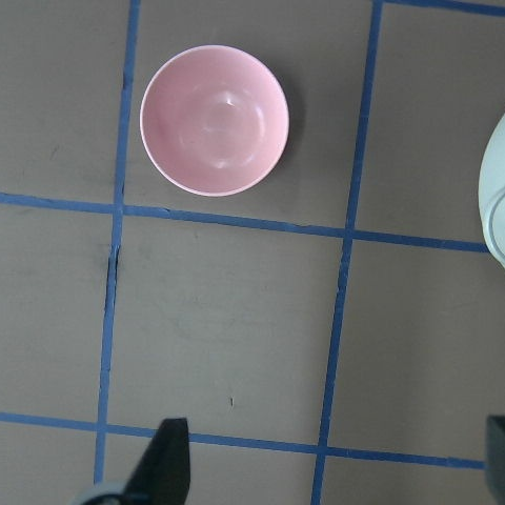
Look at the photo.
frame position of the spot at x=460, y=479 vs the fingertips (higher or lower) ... lower
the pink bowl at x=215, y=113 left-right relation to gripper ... left
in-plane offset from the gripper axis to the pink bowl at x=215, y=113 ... 3.7 inches to the left; 6.4 inches up
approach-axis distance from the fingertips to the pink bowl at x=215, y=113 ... 13.5 inches
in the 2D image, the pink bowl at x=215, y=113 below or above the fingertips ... above
